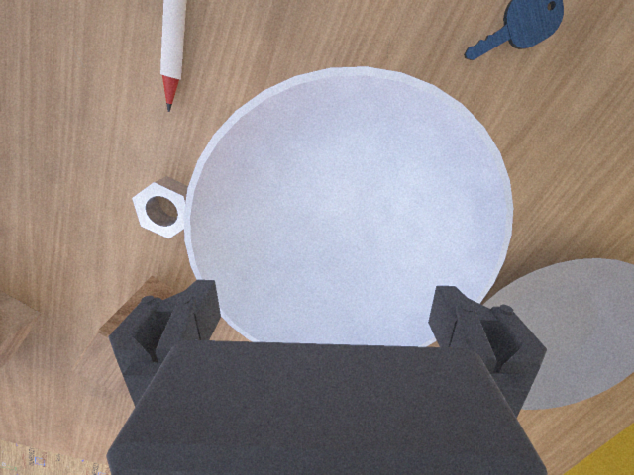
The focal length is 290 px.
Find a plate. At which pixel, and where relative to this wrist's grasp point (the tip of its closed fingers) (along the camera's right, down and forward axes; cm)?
[576,327], offset (20.2, 4.0, 9.3)

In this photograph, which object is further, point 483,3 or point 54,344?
point 54,344

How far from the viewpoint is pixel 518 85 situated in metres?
0.167

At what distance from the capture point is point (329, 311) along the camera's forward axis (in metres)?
0.201

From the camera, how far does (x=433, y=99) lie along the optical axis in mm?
119

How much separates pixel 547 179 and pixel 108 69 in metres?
0.273

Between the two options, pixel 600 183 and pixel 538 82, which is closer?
pixel 538 82

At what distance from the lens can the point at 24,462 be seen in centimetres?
142.4

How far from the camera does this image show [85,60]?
16.5cm

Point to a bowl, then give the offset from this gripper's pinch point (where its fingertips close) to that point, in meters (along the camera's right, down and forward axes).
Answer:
(347,209), offset (0.017, -0.050, 0.055)

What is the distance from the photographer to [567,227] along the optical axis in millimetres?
201

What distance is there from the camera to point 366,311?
7.83 inches

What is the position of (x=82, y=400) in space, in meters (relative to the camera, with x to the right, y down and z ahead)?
(-0.226, 0.157, 0.283)

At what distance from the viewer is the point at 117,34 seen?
0.159 meters

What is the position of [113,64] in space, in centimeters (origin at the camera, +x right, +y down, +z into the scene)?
(-11.5, -9.7, 16.5)

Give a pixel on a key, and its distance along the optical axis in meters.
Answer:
(522, 26), 0.152 meters

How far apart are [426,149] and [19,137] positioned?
0.806 ft

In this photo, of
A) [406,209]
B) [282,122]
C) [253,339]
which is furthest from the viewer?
[406,209]

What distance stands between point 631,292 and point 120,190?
1.177 feet

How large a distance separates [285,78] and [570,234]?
216mm

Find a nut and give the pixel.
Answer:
(155, 211)
